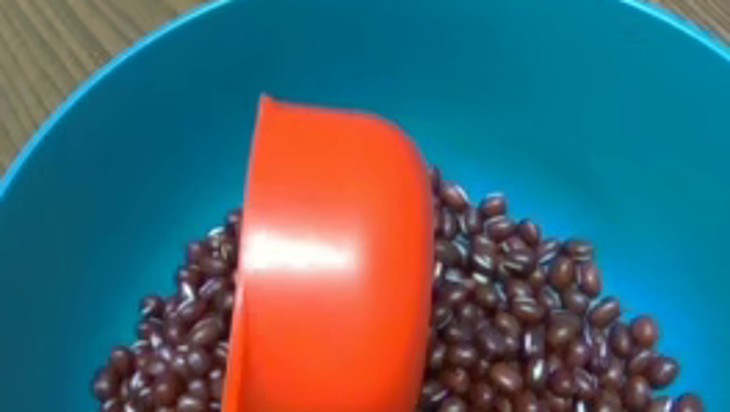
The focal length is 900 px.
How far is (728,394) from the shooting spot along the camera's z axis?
0.635ft

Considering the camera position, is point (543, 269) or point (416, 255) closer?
point (416, 255)

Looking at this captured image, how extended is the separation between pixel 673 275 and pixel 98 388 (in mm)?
131

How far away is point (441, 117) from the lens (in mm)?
226

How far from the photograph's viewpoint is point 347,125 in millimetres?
145

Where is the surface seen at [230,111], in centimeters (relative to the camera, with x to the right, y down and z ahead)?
(-3.3, -2.2, 21.5)

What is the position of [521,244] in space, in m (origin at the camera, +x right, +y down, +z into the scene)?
(0.038, 0.010, 0.226)

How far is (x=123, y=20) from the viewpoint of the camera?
337mm

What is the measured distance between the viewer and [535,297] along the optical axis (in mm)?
218

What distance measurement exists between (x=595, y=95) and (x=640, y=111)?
1.0 cm

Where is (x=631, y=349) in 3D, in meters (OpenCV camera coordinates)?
(0.060, 0.033, 0.210)

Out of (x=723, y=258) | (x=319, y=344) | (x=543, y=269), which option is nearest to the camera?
(x=319, y=344)

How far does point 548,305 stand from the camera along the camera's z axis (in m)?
0.217

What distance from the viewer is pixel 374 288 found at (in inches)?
5.13

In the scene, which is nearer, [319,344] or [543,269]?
[319,344]

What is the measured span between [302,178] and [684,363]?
11.4cm

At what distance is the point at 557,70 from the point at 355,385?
10.3cm

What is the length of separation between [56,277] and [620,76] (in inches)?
5.01

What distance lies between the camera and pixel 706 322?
20.1cm

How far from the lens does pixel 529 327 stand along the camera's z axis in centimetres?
21.2

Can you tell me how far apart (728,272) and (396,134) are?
8.7 cm

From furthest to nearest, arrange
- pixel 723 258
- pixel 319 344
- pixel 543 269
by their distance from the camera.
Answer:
pixel 543 269
pixel 723 258
pixel 319 344
